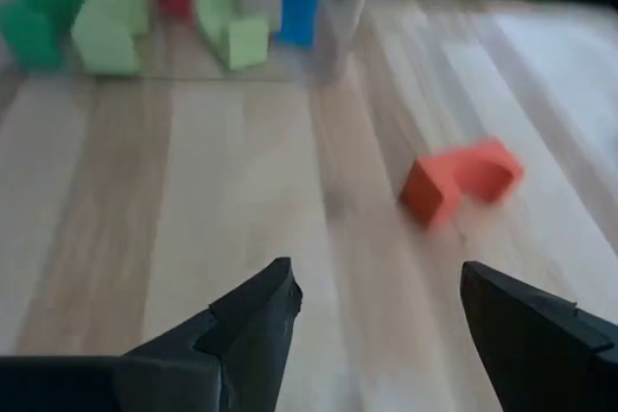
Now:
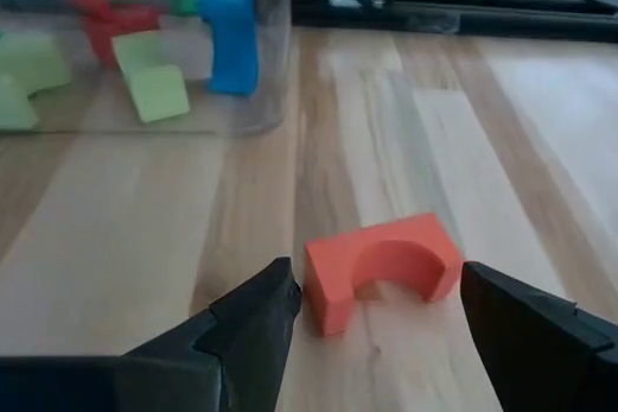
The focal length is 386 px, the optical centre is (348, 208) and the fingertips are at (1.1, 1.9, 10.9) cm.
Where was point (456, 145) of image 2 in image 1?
[484, 89]
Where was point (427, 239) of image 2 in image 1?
[498, 155]
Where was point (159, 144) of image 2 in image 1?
[247, 90]
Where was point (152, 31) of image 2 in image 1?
out of view
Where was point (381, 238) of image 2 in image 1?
[467, 156]
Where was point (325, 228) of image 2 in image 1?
[405, 154]
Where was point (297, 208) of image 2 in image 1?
[379, 139]
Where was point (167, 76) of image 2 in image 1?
[256, 28]
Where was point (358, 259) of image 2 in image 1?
[455, 171]
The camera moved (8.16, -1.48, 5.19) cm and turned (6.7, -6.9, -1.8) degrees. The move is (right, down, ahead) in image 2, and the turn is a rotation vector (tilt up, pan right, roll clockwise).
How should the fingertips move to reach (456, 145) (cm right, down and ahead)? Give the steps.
In image 1: (484, 89)
Lens distortion: small
Without the rotation = (484, 89) rotated by (-6.7, 6.9, 1.8) degrees = (537, 137)
Shift in x = 537 − 456 = 81 px
Pixels from centre = 537 − 348 = 189 px
Depth = (focal length × move right − pixels from centre × move ahead) / shift = (386 × 8.16 − 189 × 5.19) / 81 = (3149.76 − 980.91) / 81 = 2168.85 / 81 = 26.8 cm
Right of the camera = (x − centre x) × depth / focal length = (456 − 348) × 26.8 / 386 = 7.5 cm
Down from the camera = (y − centre y) × depth / focal length = (145 − 208) × 26.8 / 386 = -4.4 cm
From the fingertips = (right, down, depth) − fingertips = (7.5, -4.4, 26.8) − (1.1, 1.9, 10.9) = (6.4, -6.3, 15.9) cm
Between the fingers? no
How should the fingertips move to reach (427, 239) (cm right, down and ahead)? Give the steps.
In image 1: (498, 155)
Lens distortion: small
Without the rotation = (498, 155) rotated by (-6.7, 6.9, 1.8) degrees = (554, 205)
Shift in x = 554 − 427 = 127 px
Pixels from centre = 554 − 348 = 206 px
Depth = (focal length × move right − pixels from centre × move ahead) / shift = (386 × 8.16 − 206 × 5.19) / 127 = (3149.76 − 1069.14) / 127 = 2080.62 / 127 = 16.4 cm
Right of the camera = (x − centre x) × depth / focal length = (427 − 348) × 16.4 / 386 = 3.4 cm
Down from the camera = (y − centre y) × depth / focal length = (239 − 208) × 16.4 / 386 = 1.3 cm
From the fingertips = (right, down, depth) − fingertips = (3.4, 1.3, 16.4) − (1.1, 1.9, 10.9) = (2.3, -0.6, 5.5) cm
Between the fingers? no
